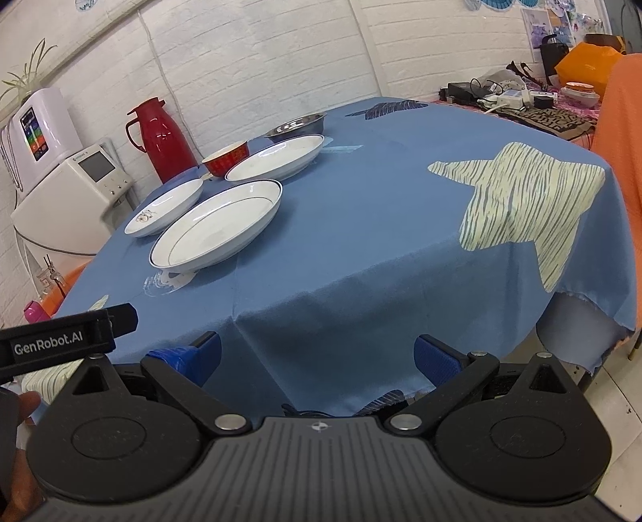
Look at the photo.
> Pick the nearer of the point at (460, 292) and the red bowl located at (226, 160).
Checking the point at (460, 292) against the red bowl located at (226, 160), the one with less depth is the point at (460, 292).
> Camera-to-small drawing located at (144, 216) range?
The estimated depth of the small drawing located at (144, 216) from the camera is 21.2 in.
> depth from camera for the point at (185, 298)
In this image, the depth of the point at (185, 298) is roughly 10.6 in.
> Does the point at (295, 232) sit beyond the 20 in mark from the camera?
no
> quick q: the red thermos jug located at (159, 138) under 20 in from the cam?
no
